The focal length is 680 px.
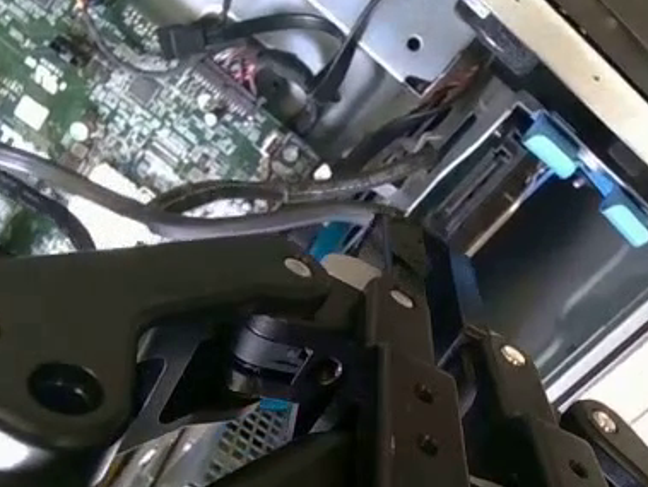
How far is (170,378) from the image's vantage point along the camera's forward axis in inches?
3.75

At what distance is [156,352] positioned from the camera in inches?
3.64

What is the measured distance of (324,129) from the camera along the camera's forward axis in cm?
34.0

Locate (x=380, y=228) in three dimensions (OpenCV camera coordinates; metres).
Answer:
(0.012, -0.003, 0.144)

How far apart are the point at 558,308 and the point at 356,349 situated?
0.16m

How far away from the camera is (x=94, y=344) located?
0.08 m

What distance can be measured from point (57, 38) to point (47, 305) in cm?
28.4

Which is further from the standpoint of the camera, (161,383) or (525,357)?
(525,357)

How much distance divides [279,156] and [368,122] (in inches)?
1.84

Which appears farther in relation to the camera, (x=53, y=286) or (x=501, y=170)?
(x=501, y=170)

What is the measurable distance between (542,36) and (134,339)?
0.420 ft

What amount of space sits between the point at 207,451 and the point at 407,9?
0.583ft

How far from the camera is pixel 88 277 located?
0.282 feet

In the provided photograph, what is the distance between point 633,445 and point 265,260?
0.222 feet

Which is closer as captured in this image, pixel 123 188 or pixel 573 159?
pixel 573 159

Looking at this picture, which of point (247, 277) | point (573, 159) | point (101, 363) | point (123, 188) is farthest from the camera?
point (123, 188)

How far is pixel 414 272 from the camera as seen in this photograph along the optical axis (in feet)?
0.43

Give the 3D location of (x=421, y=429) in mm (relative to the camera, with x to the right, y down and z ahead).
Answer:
(12, 23, 82)

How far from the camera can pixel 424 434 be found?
81 millimetres

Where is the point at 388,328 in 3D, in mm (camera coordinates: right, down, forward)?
(10, 14, 106)

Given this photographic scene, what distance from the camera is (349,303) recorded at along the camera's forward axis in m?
0.12

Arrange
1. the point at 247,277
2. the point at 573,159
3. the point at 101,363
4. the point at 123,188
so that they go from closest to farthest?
the point at 101,363
the point at 247,277
the point at 573,159
the point at 123,188

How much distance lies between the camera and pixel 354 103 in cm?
33.5
